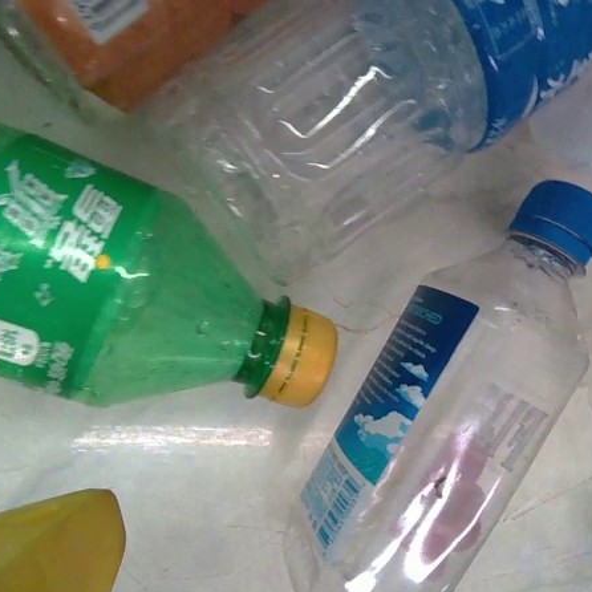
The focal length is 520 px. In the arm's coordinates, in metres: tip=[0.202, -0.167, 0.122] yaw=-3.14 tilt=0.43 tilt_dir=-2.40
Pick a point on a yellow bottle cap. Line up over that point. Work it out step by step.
Yellow bottle cap: at (299, 378)
Where the gripper would land: (289, 407)
Error right in the picture ~ 0.002 m
Error up in the picture ~ 0.010 m
Picture right, in the arm's axes = (cos(yaw), sin(yaw)) = (cos(-3.14), sin(-3.14)) = (-1.000, -0.002)
Picture up, in the arm's axes = (-sin(yaw), cos(yaw)) = (0.002, -1.000)
Move = error right * picture right + error up * picture up = 0.002 * (-1.000, -0.002) + 0.010 * (0.002, -1.000) = (-0.002, -0.010) m
Target = tip + move = (0.202, -0.167) + (-0.002, -0.010) = (0.200, -0.177) m
Length of the move = sqrt((-0.002)**2 + (-0.010)**2) = 0.010 m
Lined up already (within 0.02 m)? 0.010 < 0.02, so yes
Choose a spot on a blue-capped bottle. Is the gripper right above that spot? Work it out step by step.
Blue-capped bottle: at (475, 374)
Where the gripper would land: (289, 407)
Error right in the picture ~ 0.053 m
Error up in the picture ~ 0.009 m
Picture right, in the arm's axes = (cos(yaw), sin(yaw)) = (cos(-3.14), sin(-3.14)) = (-1.000, -0.002)
Picture up, in the arm's axes = (-sin(yaw), cos(yaw)) = (0.002, -1.000)
Move = error right * picture right + error up * picture up = 0.053 * (-1.000, -0.002) + 0.009 * (0.002, -1.000) = (-0.053, -0.009) m
Target = tip + move = (0.202, -0.167) + (-0.053, -0.009) = (0.149, -0.176) m
Length of the move = sqrt((-0.053)**2 + (-0.009)**2) = 0.054 m
Lined up (within 0.02 m)? 0.054 >= 0.02, so no
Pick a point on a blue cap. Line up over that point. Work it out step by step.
Blue cap: at (560, 213)
Where the gripper would land: (289, 407)
Error right in the picture ~ 0.091 m
Error up in the picture ~ 0.057 m
Picture right, in the arm's axes = (cos(yaw), sin(yaw)) = (cos(-3.14), sin(-3.14)) = (-1.000, -0.002)
Picture up, in the arm's axes = (-sin(yaw), cos(yaw)) = (0.002, -1.000)
Move = error right * picture right + error up * picture up = 0.091 * (-1.000, -0.002) + 0.057 * (0.002, -1.000) = (-0.091, -0.057) m
Target = tip + move = (0.202, -0.167) + (-0.091, -0.057) = (0.111, -0.224) m
Length of the move = sqrt((-0.091)**2 + (-0.057)**2) = 0.107 m
Lined up already (within 0.02 m)? 0.107 >= 0.02, so no
